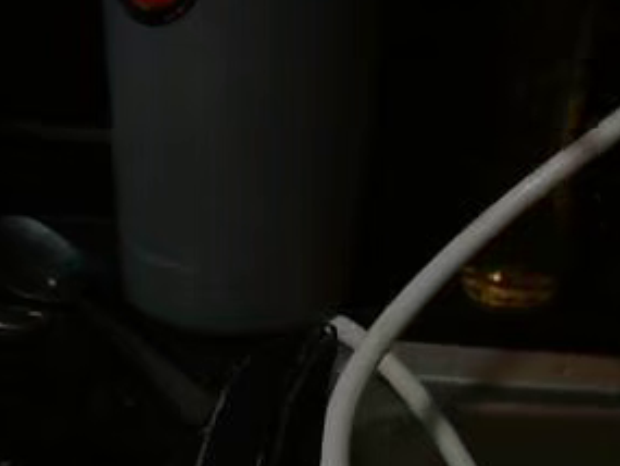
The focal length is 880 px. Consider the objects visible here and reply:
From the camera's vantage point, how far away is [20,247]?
0.455m

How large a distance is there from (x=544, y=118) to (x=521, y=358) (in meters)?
0.117

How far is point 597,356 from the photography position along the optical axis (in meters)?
0.419

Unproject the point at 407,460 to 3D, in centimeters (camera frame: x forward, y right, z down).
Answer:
(39.6, 4.4, 10.2)

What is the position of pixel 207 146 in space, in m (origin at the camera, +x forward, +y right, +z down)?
(0.368, -0.041, -0.035)

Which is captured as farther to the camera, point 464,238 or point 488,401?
point 488,401

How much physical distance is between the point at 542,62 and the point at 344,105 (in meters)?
0.096

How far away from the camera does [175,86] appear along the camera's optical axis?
0.362m

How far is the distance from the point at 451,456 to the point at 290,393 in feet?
1.049

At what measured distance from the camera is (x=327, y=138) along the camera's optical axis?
1.234 ft

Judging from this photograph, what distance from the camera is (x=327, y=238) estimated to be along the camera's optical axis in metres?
0.398

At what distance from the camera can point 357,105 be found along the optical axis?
38.1 centimetres

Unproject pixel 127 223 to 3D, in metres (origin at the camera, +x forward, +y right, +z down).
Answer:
(0.408, -0.079, -0.005)

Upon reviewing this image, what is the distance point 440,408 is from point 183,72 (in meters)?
0.187

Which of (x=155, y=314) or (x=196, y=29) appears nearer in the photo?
(x=196, y=29)

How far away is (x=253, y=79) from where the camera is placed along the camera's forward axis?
356 millimetres

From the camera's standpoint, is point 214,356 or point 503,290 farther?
point 503,290

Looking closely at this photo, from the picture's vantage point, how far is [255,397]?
0.087 m

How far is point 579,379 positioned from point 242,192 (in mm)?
185

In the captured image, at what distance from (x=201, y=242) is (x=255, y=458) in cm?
30.9

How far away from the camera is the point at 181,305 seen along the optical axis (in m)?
0.397
